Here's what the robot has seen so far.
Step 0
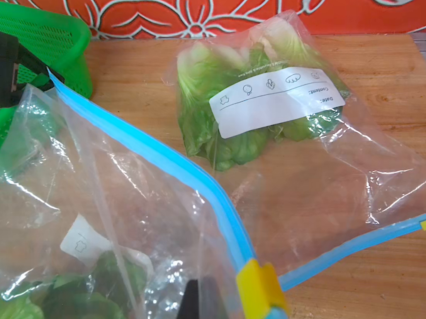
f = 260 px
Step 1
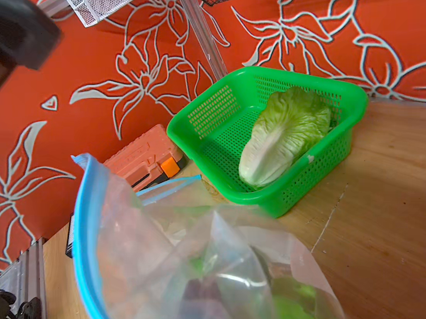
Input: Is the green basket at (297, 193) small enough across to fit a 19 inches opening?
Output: yes
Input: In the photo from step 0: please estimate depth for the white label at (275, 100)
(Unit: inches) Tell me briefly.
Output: Maybe 11.3 inches.
